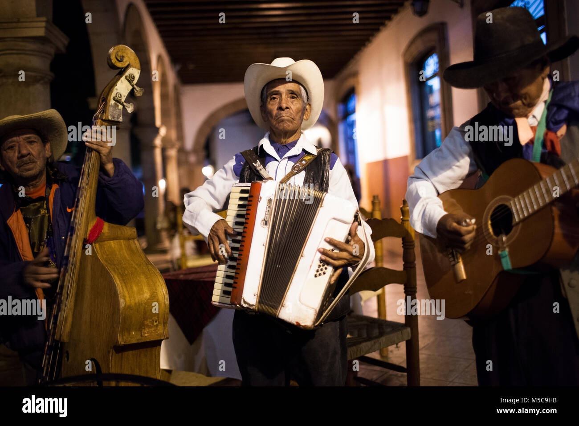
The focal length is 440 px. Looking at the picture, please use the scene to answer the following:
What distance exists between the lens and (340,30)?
32.7 feet

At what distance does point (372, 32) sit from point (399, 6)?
158 cm

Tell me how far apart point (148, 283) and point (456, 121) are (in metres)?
5.95

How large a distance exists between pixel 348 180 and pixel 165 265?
6656 mm

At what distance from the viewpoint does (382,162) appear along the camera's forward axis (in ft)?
33.8

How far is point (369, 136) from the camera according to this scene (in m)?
11.2

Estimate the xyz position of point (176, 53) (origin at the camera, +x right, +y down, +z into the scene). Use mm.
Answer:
(-2896, -4079, 11133)

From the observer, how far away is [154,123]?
29.8ft

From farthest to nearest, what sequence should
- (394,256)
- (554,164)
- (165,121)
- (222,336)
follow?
1. (165,121)
2. (394,256)
3. (222,336)
4. (554,164)

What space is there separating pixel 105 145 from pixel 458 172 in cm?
136

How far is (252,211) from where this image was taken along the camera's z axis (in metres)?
1.58

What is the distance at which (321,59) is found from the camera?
1229 centimetres

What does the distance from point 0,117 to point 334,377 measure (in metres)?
3.12

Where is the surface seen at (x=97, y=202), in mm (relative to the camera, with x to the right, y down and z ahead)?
(-880, -48, 1996)

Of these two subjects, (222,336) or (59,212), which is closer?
(59,212)

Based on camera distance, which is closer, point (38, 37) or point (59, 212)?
point (59, 212)

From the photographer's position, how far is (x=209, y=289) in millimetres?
2572

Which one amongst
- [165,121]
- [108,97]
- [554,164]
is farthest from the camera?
[165,121]

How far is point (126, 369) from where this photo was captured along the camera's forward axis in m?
1.68

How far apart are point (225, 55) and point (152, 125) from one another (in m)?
3.20

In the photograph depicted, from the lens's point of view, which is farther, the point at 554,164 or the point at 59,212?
the point at 59,212

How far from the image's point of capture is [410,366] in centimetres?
251

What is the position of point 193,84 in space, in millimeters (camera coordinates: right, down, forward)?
(-3179, -4236, 14367)
